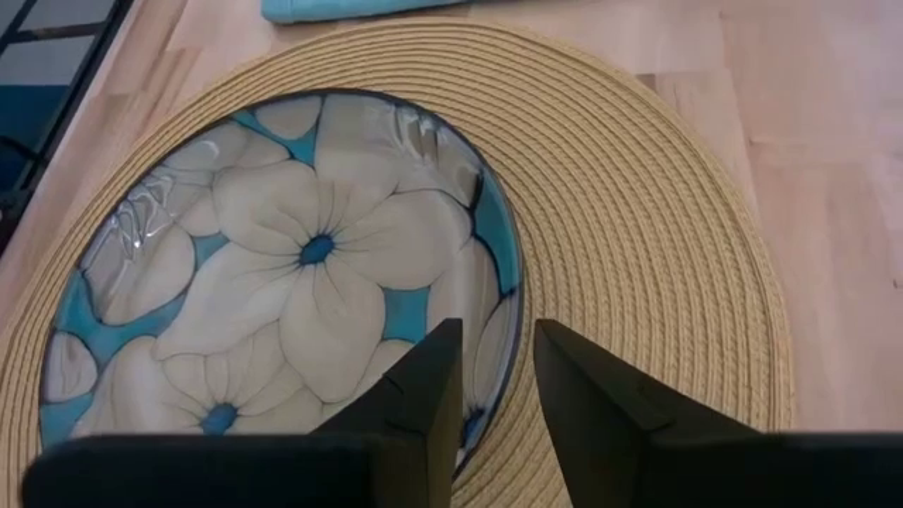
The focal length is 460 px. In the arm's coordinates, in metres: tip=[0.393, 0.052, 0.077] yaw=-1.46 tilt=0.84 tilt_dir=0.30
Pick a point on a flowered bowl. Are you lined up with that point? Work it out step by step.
Flowered bowl: pixel (282, 254)
Spot straight below the gripper: (518, 379)
Error right in the picture ≈ -0.108 m
Error up in the picture ≈ 0.065 m
Picture right, in the arm's axes = (cos(yaw), sin(yaw)) = (cos(-1.46), sin(-1.46)) = (0.111, -0.994)
Picture up, in the arm's axes = (-sin(yaw), cos(yaw)) = (0.994, 0.111)
Move = error right × picture right + error up × picture up = -0.108 × (0.111, -0.994) + 0.065 × (0.994, 0.111) = (0.053, 0.115) m
Target = tip + move = (0.393, 0.052) + (0.053, 0.115) = (0.446, 0.167) m
Length of the move = √(0.053² + 0.115²) = 0.127 m
Lined up (within 0.02 m)? 0.127 ≥ 0.02, so no
